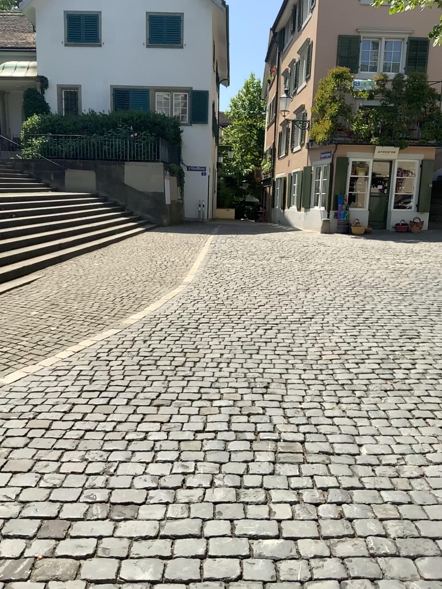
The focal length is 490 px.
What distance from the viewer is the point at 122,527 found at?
92.1 inches

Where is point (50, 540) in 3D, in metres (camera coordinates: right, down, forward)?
(-0.78, 1.13, 2.24)

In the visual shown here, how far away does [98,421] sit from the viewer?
3354mm

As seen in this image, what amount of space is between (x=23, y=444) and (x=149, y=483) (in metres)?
0.96

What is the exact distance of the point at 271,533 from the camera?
2.29 m

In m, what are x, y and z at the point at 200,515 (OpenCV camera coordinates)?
(-0.11, 1.10, 2.42)

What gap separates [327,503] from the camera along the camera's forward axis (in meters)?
2.51

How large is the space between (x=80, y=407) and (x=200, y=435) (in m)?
0.95

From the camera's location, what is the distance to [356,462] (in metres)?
2.89

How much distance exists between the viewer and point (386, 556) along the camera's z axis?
84.7 inches

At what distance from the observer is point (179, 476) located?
2756 millimetres

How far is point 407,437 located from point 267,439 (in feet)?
2.99

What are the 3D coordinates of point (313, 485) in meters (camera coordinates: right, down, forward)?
(0.50, 1.05, 2.67)

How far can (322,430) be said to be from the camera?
3258mm

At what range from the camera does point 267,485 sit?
266 centimetres
